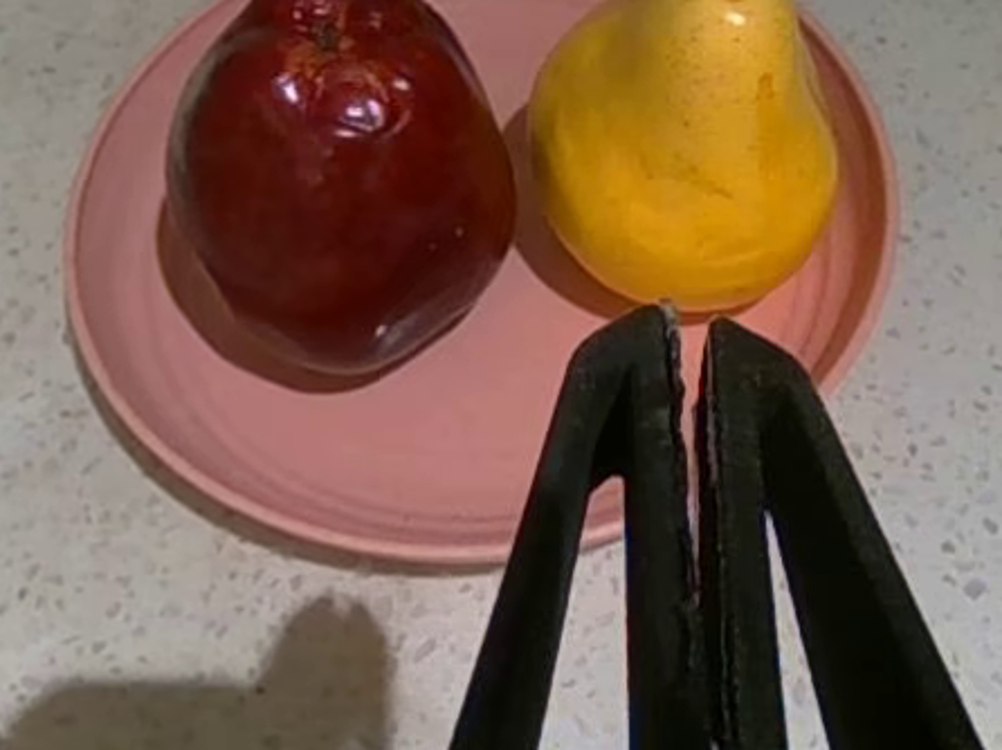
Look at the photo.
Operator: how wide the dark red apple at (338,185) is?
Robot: 66 millimeters
